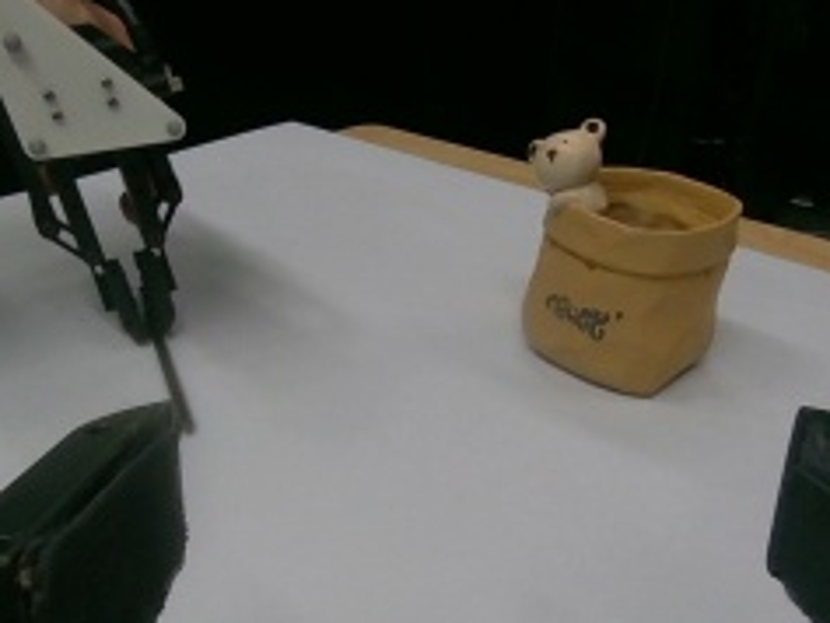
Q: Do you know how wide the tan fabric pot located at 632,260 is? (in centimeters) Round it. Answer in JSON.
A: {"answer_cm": 8}
